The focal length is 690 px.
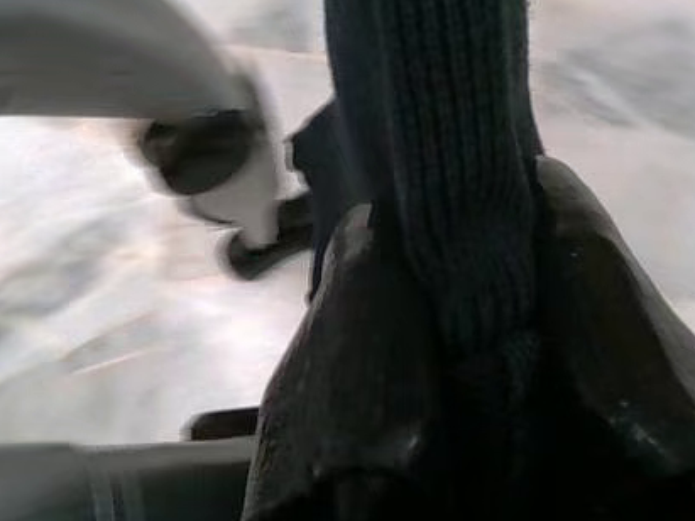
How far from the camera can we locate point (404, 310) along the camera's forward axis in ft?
0.206

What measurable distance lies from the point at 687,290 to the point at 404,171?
0.763m

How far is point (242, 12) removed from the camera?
885 millimetres

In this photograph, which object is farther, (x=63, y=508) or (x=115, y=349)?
(x=115, y=349)

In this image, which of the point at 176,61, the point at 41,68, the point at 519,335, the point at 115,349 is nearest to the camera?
the point at 519,335

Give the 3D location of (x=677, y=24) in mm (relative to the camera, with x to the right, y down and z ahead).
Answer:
(399, -285, 798)

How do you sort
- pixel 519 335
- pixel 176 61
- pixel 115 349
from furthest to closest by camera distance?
pixel 115 349 → pixel 176 61 → pixel 519 335

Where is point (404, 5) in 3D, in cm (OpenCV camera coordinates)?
(0.5, -2.3, 6.1)

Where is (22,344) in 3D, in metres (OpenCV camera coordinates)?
(-0.399, 0.104, 0.867)

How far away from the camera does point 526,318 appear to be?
0.063 metres

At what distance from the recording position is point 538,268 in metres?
0.065

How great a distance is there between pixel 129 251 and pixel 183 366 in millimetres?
160

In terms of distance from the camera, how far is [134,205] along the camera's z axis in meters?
0.864

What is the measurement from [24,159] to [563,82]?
2.281 ft

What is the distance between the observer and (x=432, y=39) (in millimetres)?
61

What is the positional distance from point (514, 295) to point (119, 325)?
2.729ft

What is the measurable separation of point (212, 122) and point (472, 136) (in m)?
0.385

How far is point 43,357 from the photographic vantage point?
2.811 feet

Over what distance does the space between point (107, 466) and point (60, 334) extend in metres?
0.659

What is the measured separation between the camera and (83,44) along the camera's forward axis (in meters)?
0.332

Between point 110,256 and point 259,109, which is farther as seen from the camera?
point 110,256

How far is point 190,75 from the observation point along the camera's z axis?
405 mm

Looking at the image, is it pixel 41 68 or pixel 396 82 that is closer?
pixel 396 82
